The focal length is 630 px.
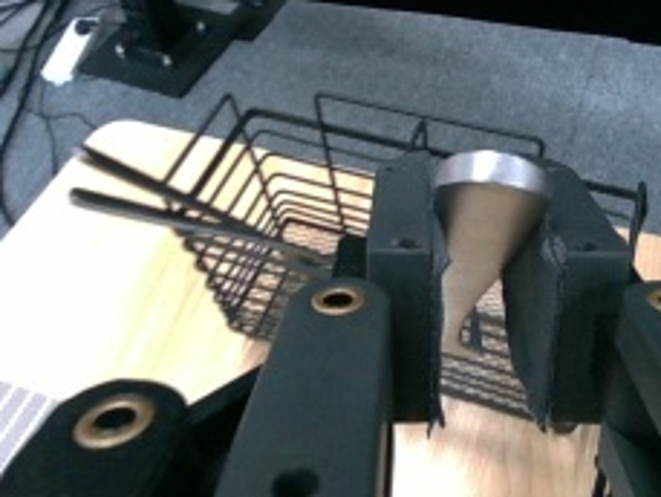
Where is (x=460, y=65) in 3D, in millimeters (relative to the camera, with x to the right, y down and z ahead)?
(313, -442, 1462)

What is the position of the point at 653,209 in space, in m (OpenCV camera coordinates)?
(0.636, -0.075, 1.152)

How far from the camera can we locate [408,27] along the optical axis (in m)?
1.568

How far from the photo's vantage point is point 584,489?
1.034ft

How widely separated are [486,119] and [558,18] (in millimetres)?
289

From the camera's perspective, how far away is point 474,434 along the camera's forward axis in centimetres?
34.2

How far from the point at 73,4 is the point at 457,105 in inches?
43.38

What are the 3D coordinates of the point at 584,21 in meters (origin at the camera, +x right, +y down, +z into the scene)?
(0.474, -0.425, 1.097)

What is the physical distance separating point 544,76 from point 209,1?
928 mm

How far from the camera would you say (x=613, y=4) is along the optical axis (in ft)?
3.417

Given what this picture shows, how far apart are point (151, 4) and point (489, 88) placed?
78.9cm

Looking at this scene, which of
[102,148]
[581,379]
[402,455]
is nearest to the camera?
[581,379]

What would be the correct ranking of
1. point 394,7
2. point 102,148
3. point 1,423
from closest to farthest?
1. point 1,423
2. point 102,148
3. point 394,7

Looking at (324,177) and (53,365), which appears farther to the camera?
(324,177)

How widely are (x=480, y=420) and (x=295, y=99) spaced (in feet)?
4.034

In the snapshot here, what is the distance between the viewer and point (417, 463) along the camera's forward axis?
1.114 feet

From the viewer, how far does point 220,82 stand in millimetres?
1552

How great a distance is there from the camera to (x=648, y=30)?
3.449 feet

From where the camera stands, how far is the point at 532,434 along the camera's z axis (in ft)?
1.100

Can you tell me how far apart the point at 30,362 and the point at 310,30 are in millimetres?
1365

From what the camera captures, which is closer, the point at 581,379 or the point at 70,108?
the point at 581,379

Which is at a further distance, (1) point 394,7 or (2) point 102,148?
(1) point 394,7

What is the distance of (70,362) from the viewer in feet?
1.352
